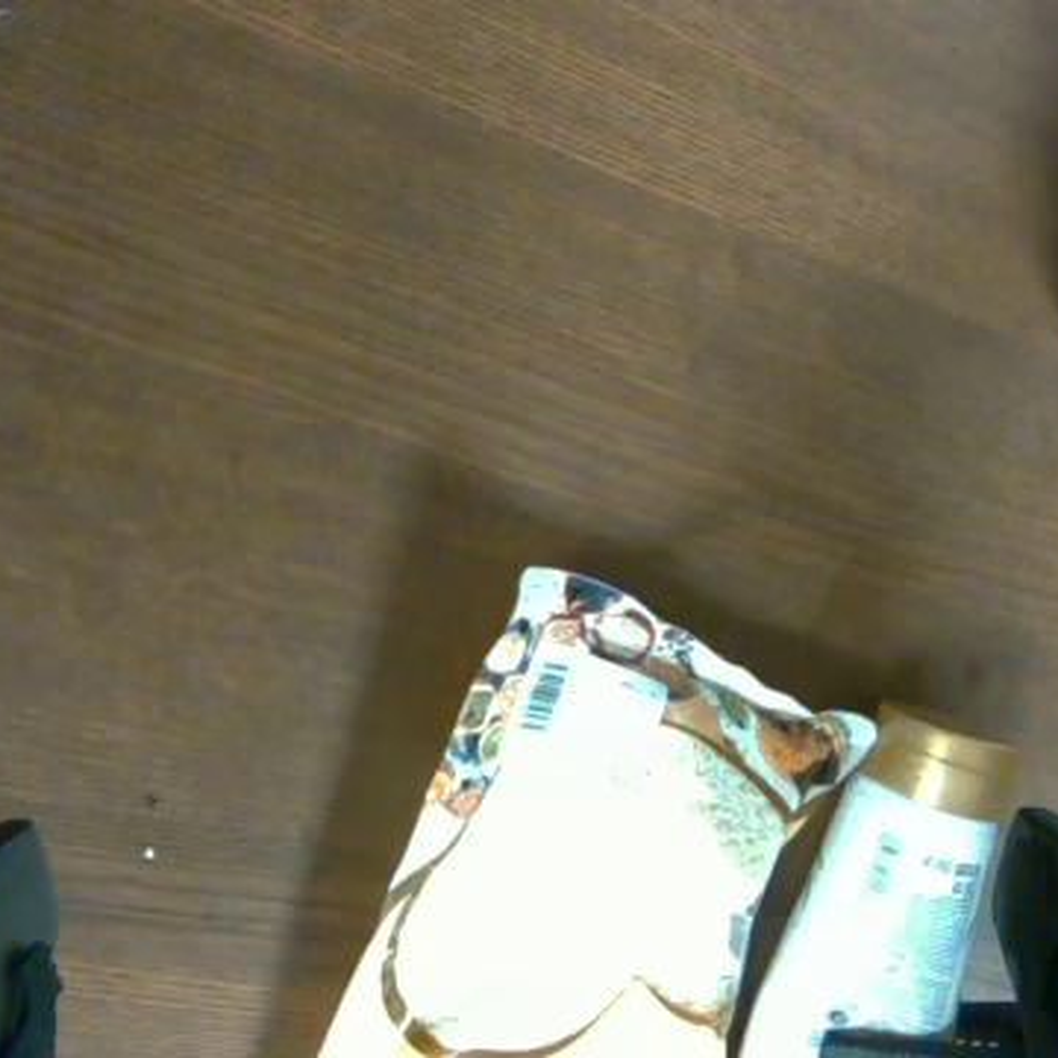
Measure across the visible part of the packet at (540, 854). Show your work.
Physical size: about 11.6 cm
Opposite edges: (424, 800), (743, 950)
Apparent size = sqrt((743 - 424)^2 + (950 - 800)^2) = 353 px
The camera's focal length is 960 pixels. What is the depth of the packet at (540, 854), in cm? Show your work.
Depth = focal length * physical size / apparent size = 960 * 11.6 / 353 = 31.5 cm
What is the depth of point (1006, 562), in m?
0.367
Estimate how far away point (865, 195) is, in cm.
33.6
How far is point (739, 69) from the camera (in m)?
0.318
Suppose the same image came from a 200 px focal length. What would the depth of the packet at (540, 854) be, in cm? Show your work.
Depth = focal length * physical size / apparent size = 200 * 11.6 / 353 = 6.6 cm
